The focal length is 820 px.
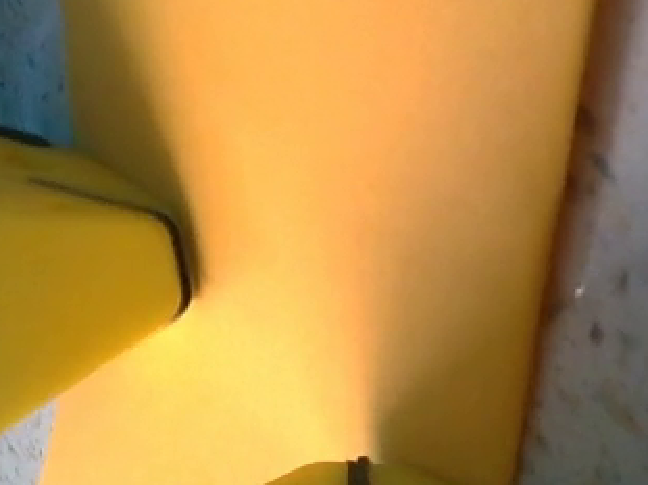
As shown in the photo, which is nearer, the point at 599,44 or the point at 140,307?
the point at 599,44

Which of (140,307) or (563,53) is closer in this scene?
(563,53)

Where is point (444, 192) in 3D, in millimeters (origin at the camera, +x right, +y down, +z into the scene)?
(11, -5, 74)

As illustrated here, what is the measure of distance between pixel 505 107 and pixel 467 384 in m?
0.03

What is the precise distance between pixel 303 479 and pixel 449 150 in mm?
38

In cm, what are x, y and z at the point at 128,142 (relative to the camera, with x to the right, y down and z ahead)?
(-2.9, -1.5, 12.3)

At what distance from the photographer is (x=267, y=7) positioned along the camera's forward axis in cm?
8.7

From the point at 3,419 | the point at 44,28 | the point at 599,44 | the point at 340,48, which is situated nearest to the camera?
the point at 599,44

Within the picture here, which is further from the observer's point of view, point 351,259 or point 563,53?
point 351,259

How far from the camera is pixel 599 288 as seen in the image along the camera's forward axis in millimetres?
65

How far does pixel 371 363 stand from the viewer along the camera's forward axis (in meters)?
0.09

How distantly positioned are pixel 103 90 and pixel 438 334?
0.07m

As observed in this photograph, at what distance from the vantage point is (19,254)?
0.10 metres

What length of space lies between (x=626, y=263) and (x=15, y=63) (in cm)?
12.9

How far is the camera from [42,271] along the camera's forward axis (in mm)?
103

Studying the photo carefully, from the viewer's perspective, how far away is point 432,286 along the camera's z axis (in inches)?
3.10

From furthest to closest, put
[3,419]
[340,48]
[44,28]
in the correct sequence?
[44,28] > [3,419] > [340,48]

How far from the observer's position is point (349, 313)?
9.0 centimetres

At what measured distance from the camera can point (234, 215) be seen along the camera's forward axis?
104 mm

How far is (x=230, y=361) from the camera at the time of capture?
0.12 metres

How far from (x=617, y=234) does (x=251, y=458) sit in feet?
0.24

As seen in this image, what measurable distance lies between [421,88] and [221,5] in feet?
0.11

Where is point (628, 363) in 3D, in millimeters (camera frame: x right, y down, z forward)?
(24, 10, 65)
